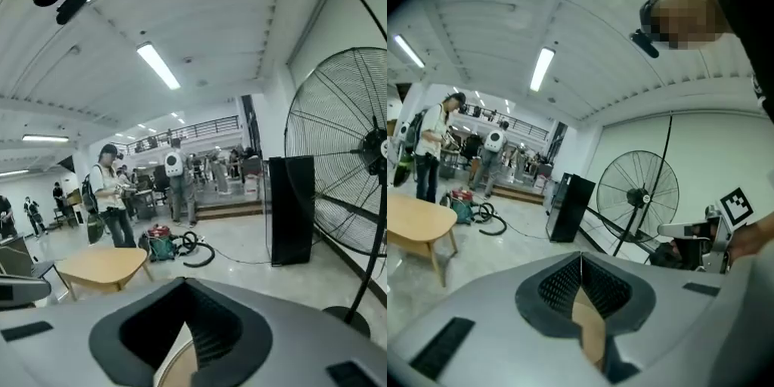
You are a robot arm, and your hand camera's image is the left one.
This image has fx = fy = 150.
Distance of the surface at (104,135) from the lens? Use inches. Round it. Approx. 167 inches.
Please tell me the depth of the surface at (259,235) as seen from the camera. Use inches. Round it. Approx. 87 inches.
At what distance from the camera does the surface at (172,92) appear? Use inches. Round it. Approx. 128 inches.
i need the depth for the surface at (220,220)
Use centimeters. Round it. Approx. 312 centimeters.
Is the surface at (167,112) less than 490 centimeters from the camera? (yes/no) Yes.
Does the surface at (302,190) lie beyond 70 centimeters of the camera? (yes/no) Yes.
